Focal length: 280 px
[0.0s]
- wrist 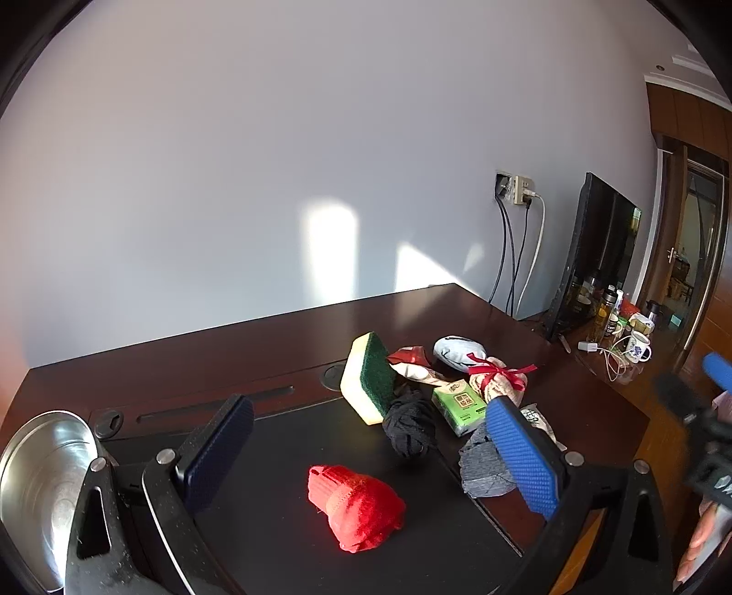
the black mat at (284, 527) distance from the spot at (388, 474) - 0.12 m
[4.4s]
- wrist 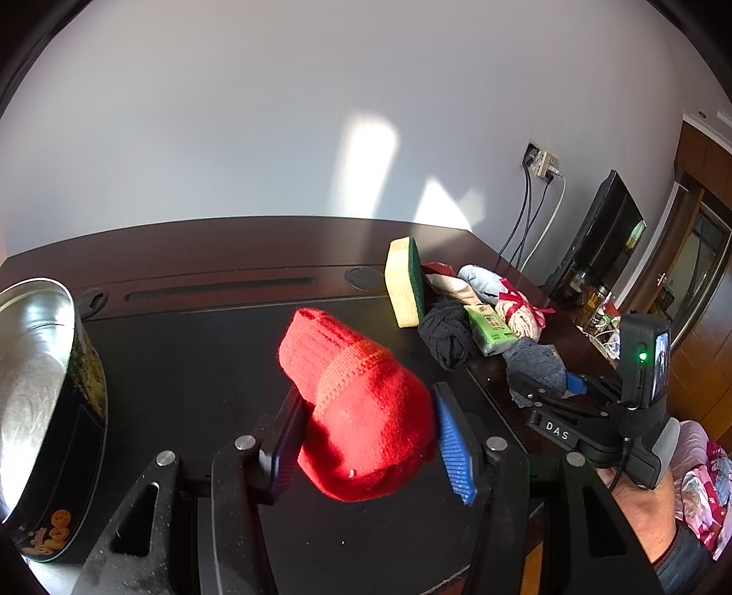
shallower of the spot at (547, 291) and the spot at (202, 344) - the spot at (202, 344)
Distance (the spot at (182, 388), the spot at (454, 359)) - 0.25 m
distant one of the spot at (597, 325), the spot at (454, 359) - the spot at (597, 325)
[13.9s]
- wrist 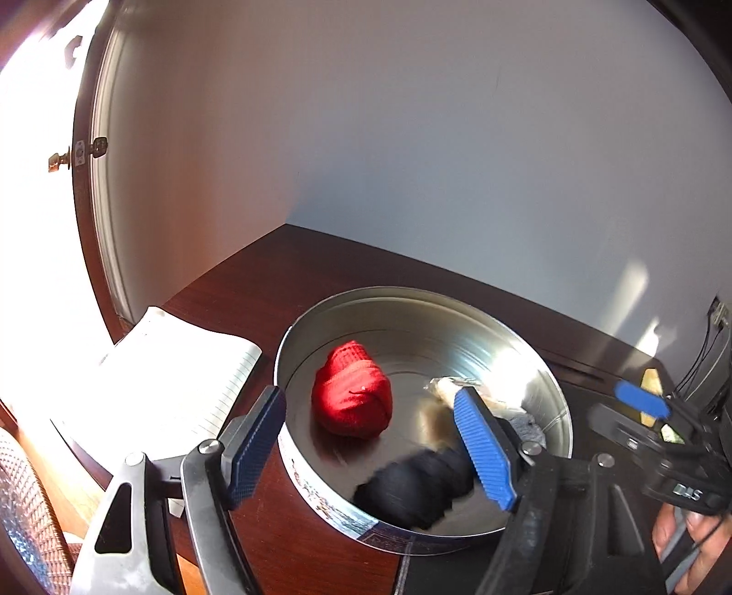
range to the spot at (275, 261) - 0.46 m
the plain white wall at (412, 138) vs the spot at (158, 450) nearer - the spot at (158, 450)
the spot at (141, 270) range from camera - 0.83 m
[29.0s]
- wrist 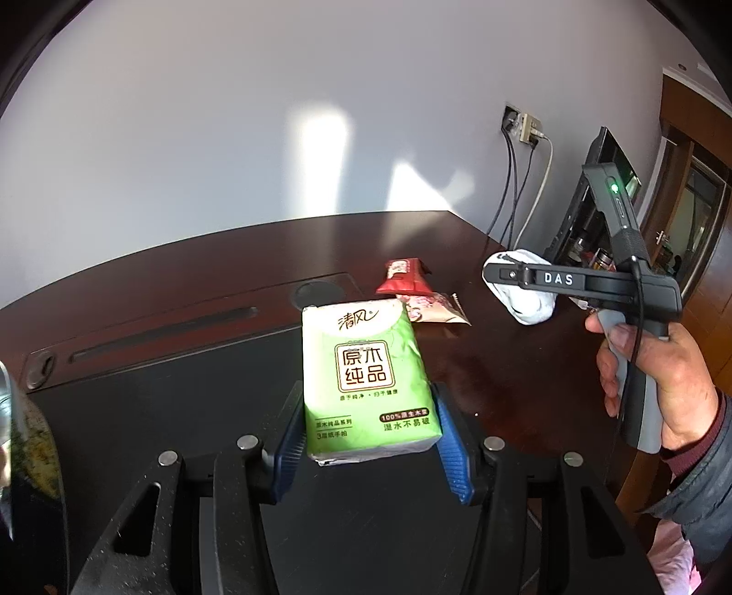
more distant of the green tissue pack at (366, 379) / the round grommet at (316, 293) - the round grommet
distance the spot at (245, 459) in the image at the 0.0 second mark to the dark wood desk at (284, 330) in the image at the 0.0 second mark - 0.28 m
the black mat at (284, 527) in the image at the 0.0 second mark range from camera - 0.20 m
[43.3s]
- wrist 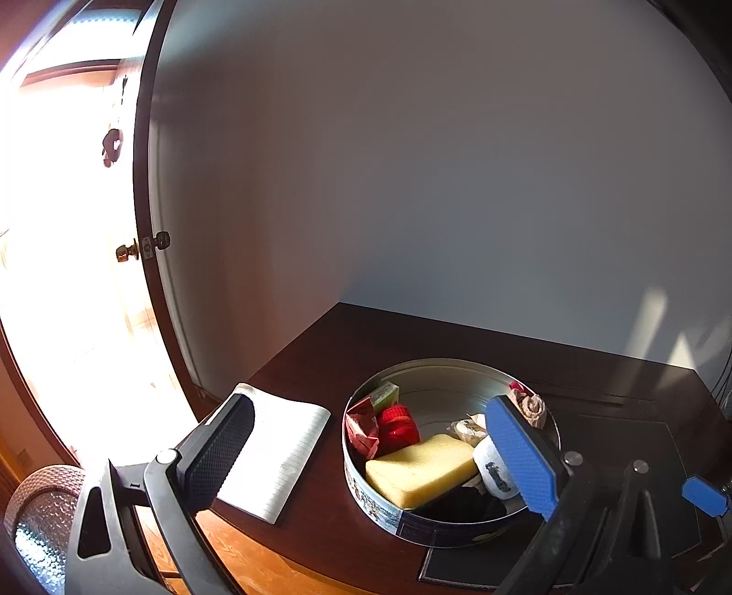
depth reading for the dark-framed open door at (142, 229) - 0.50 m
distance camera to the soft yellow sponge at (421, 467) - 0.24 m
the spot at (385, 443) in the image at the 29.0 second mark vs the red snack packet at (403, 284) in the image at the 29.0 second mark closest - the spot at (385, 443) in the image at the 29.0 second mark
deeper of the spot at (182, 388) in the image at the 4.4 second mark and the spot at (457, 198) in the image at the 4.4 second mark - the spot at (457, 198) in the image at the 4.4 second mark
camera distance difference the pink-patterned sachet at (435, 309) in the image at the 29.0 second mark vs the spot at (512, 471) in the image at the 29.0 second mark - 0.23 m
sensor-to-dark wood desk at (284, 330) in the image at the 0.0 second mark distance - 0.50 m
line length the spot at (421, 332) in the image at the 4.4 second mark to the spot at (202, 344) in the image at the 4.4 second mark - 0.22 m
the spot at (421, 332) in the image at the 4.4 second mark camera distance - 0.28 m
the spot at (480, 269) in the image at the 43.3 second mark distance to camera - 0.59 m
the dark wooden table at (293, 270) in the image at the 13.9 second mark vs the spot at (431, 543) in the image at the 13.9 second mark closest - the spot at (431, 543) in the image at the 13.9 second mark
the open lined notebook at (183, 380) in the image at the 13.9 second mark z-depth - 0.23 m
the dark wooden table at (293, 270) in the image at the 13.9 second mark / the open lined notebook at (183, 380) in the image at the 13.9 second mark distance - 0.26 m
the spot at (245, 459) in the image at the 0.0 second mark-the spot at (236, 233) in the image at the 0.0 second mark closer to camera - the spot at (245, 459) in the image at the 0.0 second mark
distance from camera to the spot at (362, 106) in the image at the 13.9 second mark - 0.43 m
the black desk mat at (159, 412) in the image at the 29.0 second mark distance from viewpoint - 0.17 m
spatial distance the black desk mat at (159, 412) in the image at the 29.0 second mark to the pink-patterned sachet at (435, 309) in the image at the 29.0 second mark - 0.28 m
